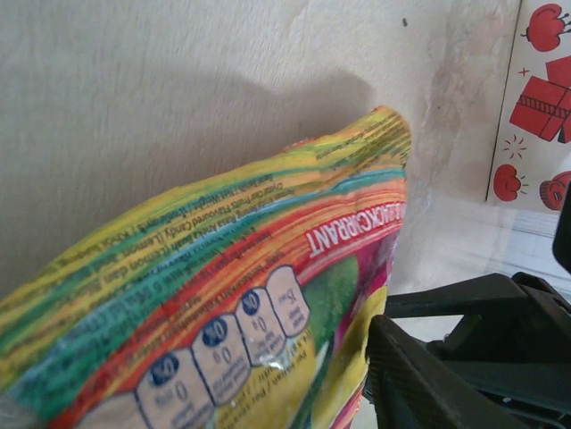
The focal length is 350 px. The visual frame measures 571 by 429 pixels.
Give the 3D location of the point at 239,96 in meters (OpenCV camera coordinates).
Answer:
(-0.011, -0.030, 0.091)

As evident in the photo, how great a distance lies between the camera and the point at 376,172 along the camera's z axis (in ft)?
0.333

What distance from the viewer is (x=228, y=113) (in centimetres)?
8.9

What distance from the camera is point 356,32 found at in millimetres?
124

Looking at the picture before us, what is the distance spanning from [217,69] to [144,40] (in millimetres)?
19

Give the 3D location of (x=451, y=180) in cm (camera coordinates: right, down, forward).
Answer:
(12.8, -2.4, 26.1)

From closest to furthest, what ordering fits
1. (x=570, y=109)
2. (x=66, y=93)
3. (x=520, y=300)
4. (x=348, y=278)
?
(x=66, y=93) → (x=348, y=278) → (x=520, y=300) → (x=570, y=109)

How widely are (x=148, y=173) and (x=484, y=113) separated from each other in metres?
0.309

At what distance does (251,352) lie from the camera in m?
0.064

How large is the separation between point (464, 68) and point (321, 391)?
0.753ft

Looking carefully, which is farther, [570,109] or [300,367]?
[570,109]

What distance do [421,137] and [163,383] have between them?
0.607 feet

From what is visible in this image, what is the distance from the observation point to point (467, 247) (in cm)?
36.8

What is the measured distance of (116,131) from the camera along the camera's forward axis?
0.069 m

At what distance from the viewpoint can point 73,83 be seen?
0.061 meters

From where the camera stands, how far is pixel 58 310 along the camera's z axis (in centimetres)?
5.0

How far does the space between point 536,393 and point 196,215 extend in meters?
0.128

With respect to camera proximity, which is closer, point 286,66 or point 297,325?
point 297,325

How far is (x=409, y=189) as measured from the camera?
0.653ft

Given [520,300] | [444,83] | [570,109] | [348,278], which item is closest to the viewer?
[348,278]

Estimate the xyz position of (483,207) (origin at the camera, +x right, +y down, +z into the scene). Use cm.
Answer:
(22.7, -0.5, 39.0)

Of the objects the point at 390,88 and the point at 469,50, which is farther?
the point at 469,50

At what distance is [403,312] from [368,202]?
0.237ft
